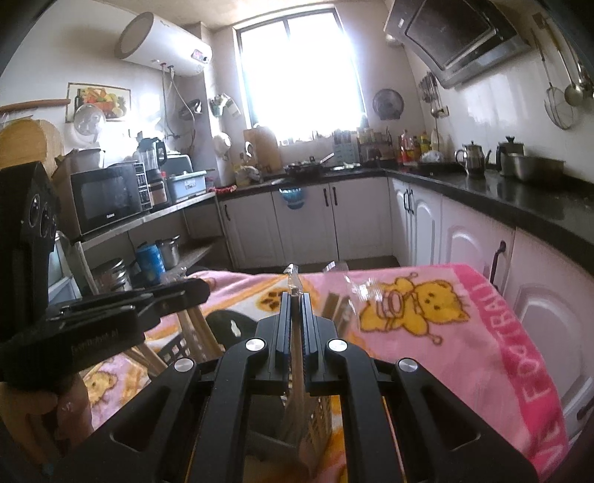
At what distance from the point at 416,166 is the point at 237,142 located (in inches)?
65.46

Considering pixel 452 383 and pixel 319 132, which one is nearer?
pixel 452 383

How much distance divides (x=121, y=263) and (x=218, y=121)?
1.638 meters

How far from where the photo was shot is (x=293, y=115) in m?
1.959

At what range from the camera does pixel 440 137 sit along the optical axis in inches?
52.69

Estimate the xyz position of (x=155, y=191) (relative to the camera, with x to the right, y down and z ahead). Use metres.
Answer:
(-0.772, -0.289, 1.069)

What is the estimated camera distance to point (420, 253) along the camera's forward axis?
984 millimetres

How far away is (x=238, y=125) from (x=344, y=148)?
1047 mm

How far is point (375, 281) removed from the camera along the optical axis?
19.06 inches

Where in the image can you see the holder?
(316,416)

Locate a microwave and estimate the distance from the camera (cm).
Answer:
(108, 197), 74.7 cm

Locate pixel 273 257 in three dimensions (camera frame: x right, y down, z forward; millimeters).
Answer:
(-167, 105, 1780)

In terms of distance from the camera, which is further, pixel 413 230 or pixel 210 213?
pixel 210 213

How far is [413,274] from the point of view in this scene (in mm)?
471

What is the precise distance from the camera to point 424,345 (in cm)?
27.7

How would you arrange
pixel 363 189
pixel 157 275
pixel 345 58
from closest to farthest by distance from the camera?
pixel 157 275
pixel 363 189
pixel 345 58

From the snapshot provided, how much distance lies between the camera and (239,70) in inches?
71.05

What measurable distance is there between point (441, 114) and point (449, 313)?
169.5cm

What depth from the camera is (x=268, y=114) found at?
199.9cm
